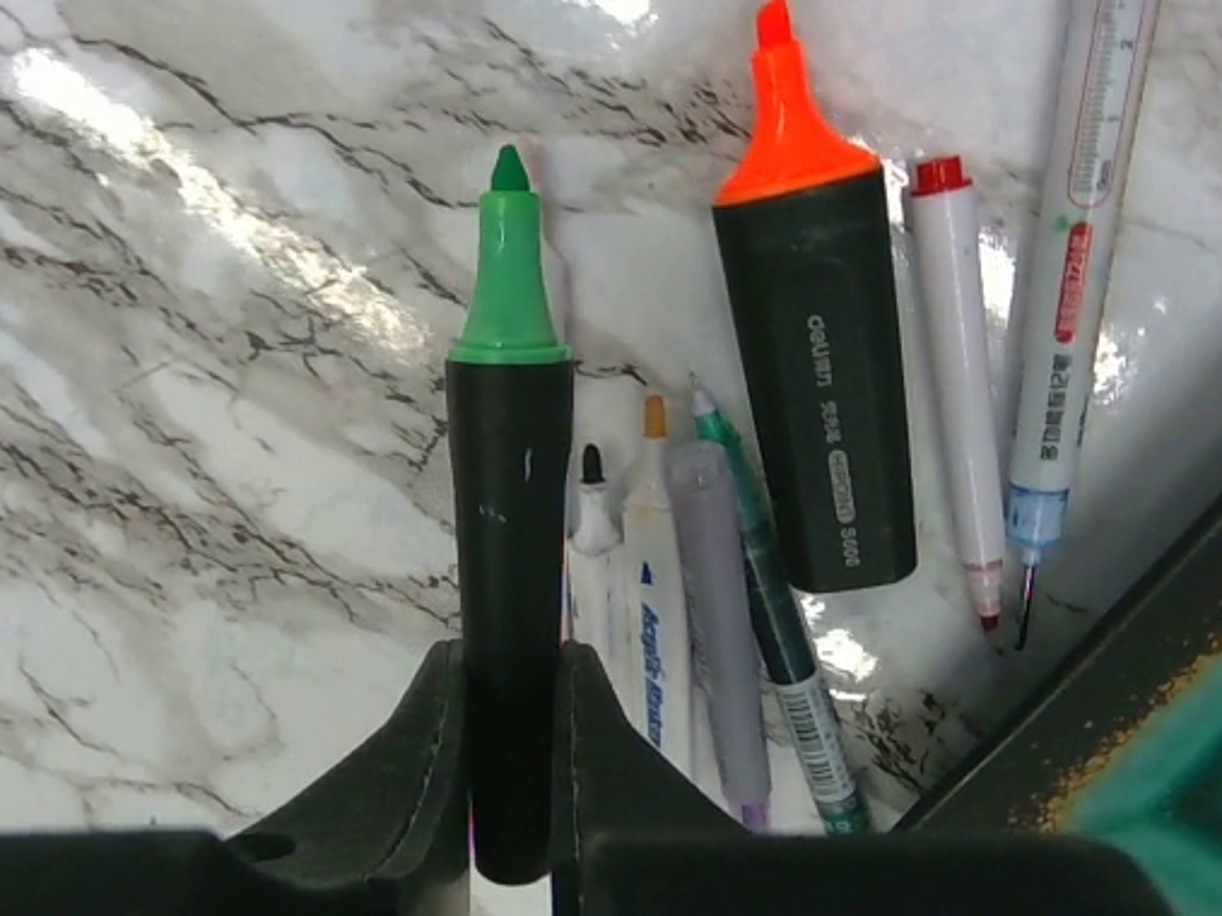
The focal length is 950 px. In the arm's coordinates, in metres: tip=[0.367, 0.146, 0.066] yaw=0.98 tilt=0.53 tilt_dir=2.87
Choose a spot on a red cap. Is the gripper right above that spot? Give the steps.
Red cap: pixel (936, 174)
Where the gripper would land: (522, 665)
Gap right in the image ≈ 0.060 m
Gap up in the image ≈ 0.072 m
Image right, in the arm's axes = (cos(yaw), sin(yaw)) = (cos(0.98), sin(0.98)) = (0.557, 0.830)
Image up, in the arm's axes = (-sin(yaw), cos(yaw)) = (-0.830, 0.557)
Move = gap right · image right + gap up · image up = 0.060 · (0.557, 0.830) + 0.072 · (-0.830, 0.557) = (-0.026, 0.090) m
New position = tip + move = (0.367, 0.146) + (-0.026, 0.090) = (0.341, 0.236) m
Length of the move = √((-0.026)² + 0.090²) = 0.094 m
Lined up (within 0.02 m)? 0.094 ≥ 0.02, so no
